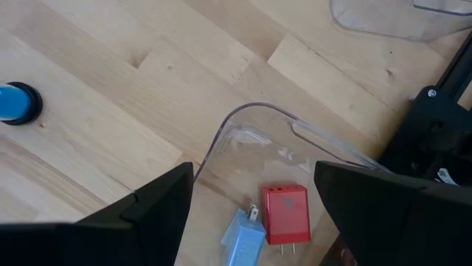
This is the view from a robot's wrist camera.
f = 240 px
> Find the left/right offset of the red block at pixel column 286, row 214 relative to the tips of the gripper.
right: 0.044 metres
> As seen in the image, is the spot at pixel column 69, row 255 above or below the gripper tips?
below
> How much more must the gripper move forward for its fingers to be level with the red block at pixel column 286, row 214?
about 0.112 metres
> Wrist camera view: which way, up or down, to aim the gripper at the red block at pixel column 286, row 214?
down
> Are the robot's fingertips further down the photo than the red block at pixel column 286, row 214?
no
